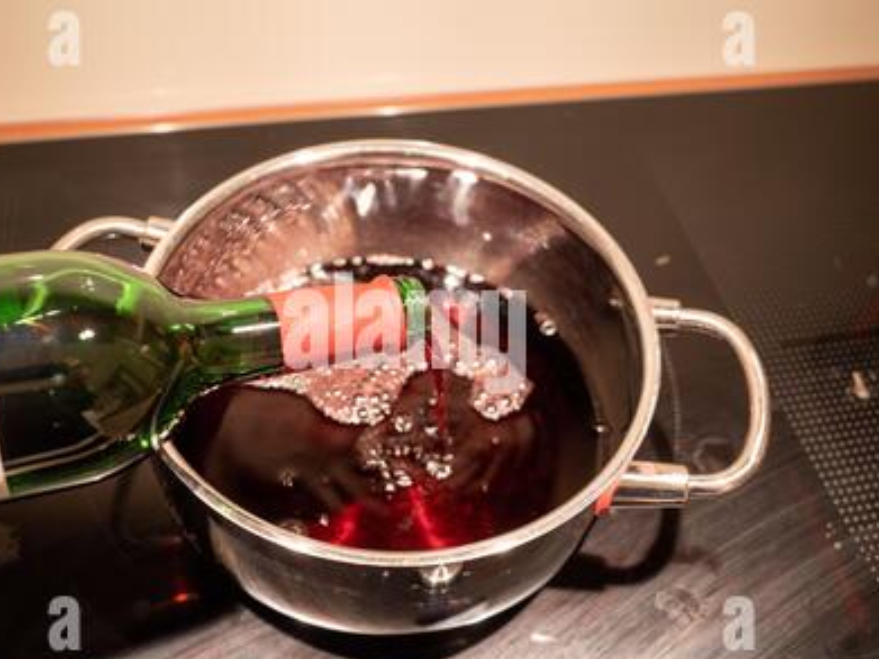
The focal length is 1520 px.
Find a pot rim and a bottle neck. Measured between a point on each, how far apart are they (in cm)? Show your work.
Pot rim: pixel (495, 176), depth ≈ 65.1 cm
Bottle neck: pixel (232, 338), depth ≈ 55.1 cm
Gap across the image ≈ 12.4 cm
Depth gap = 65.1 - 55.1 = 10.0 cm
Distance = sqrt(gap across the image^2 + depth gap^2) = sqrt(12.4^2 + 10.0^2) = 15.9 cm
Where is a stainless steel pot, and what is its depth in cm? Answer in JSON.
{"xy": [475, 241], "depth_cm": 67.6}
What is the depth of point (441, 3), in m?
0.76
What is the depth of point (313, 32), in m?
0.76
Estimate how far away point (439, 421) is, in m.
0.62
